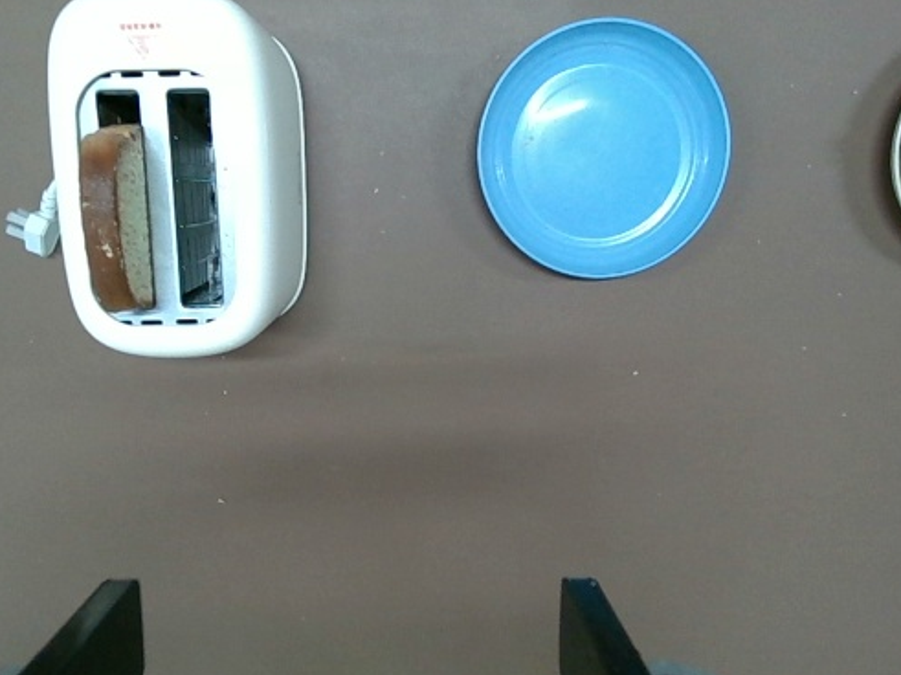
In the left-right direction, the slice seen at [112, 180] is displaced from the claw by 13.9 cm left.
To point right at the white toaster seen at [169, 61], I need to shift 12.1 cm left and 19.2 cm up.
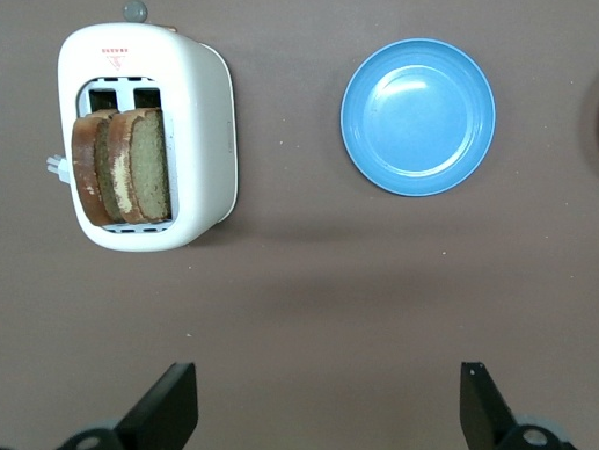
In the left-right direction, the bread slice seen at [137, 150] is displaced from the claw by 18.3 cm left.
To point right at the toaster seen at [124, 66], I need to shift 20.8 cm left and 16.6 cm up.
